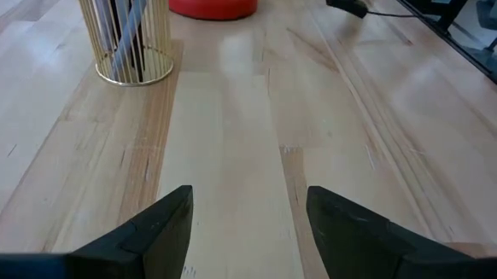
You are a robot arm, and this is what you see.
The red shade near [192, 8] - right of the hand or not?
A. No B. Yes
A
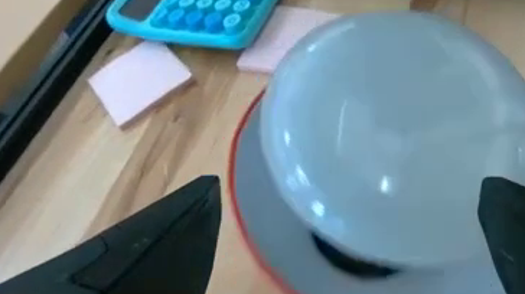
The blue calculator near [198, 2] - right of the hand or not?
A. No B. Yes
A
